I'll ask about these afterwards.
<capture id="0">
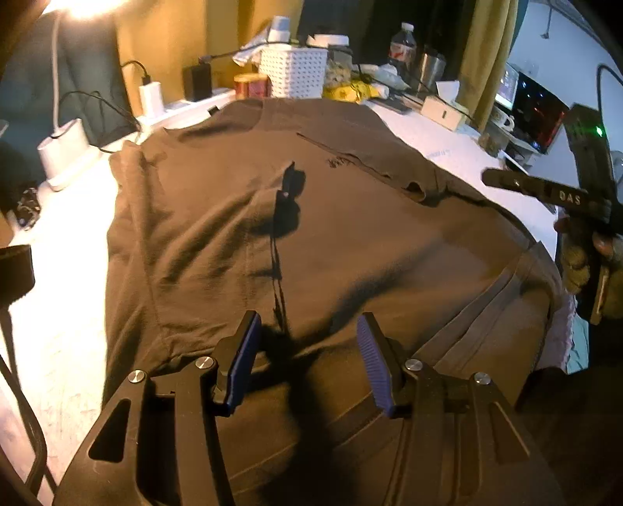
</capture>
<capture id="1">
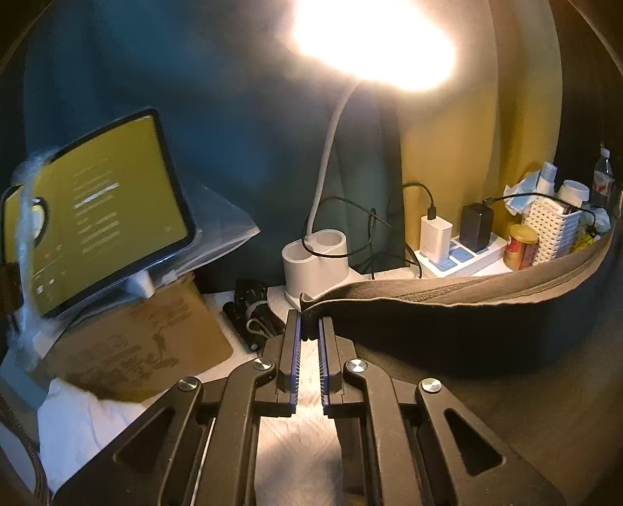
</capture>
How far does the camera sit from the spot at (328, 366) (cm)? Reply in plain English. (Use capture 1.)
As far as I can tell, the spot at (328, 366) is 7.5 cm from the camera.
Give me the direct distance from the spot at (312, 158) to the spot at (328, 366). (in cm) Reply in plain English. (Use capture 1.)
The actual distance between the spot at (312, 158) and the spot at (328, 366) is close to 21.7 cm.
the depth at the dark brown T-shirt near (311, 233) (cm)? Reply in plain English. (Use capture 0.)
The range from the camera to the dark brown T-shirt near (311, 233) is 18.4 cm.
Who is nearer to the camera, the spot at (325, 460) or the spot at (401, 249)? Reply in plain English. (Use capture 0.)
From the camera's viewpoint, the closer of the spot at (325, 460) and the spot at (401, 249) is the spot at (325, 460).
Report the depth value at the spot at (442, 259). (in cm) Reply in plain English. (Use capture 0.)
In camera coordinates, the spot at (442, 259) has a depth of 18.3 cm.
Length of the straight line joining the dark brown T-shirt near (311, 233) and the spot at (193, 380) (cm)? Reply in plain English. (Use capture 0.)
Taking depth into account, the dark brown T-shirt near (311, 233) and the spot at (193, 380) are 14.0 cm apart.
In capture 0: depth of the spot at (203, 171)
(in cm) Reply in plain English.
The spot at (203, 171) sits 21.6 cm from the camera.
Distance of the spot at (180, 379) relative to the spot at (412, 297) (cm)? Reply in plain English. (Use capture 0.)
The 3D distance between the spot at (412, 297) and the spot at (180, 379) comes to 15.0 cm.
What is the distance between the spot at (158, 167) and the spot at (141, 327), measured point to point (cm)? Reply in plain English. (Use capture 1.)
The spot at (141, 327) lies at a distance from the spot at (158, 167) of about 14.3 cm.
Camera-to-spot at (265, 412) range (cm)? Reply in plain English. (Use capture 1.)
The spot at (265, 412) sits 6.2 cm from the camera.
